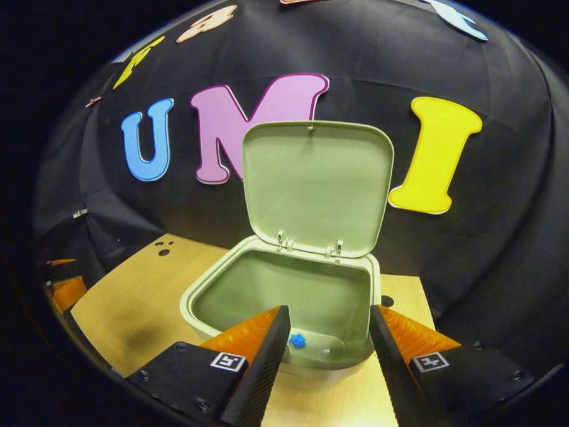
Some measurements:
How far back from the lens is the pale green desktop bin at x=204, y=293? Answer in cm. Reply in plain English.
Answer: The range from the camera to the pale green desktop bin at x=204, y=293 is 21.0 cm.
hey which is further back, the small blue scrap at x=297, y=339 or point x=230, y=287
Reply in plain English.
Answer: Comparing how far the small blue scrap at x=297, y=339 and point x=230, y=287 are from the camera, the farther is the small blue scrap at x=297, y=339.
